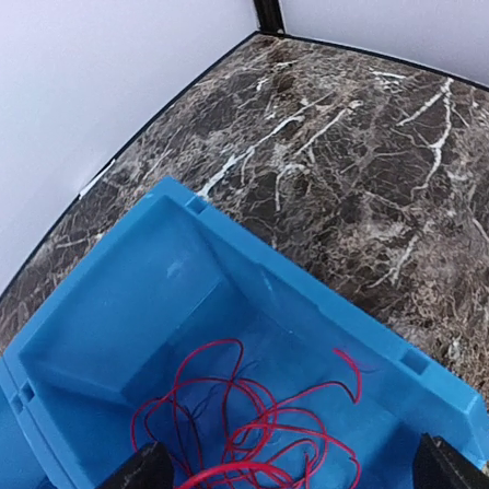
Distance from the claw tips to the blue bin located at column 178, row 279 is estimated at 7 inches.
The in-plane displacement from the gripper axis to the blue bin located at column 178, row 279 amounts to 3 inches left and 1 inch down.
